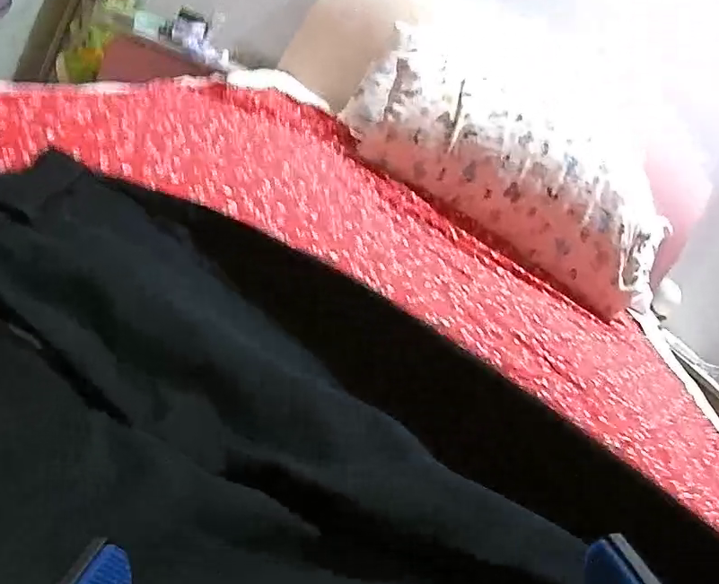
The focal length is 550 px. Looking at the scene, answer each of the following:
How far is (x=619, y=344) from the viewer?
1109 mm

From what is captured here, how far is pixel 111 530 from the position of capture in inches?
6.14

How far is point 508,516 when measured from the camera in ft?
0.836

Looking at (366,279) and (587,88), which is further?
(587,88)

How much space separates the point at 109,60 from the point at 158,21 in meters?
0.218

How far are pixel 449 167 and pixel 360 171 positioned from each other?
0.199 meters

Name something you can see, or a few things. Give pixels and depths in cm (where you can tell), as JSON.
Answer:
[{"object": "red bedspread", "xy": [272, 154]}, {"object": "black pants", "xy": [146, 432], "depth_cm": 20.8}]

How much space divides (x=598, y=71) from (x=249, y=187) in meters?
1.678

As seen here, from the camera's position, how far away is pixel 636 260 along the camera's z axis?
118.8 centimetres

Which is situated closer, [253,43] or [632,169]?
[632,169]

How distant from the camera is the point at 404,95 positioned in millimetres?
1203

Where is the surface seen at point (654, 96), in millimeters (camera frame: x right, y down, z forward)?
(1094, -786, 1790)

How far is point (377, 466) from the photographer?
243mm

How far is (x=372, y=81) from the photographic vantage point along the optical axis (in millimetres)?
1586

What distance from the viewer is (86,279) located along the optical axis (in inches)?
10.06

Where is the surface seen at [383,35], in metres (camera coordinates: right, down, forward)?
(0.080, -0.875, 1.728)

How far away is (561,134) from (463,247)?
0.444 metres

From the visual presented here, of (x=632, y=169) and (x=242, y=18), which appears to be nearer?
(x=632, y=169)
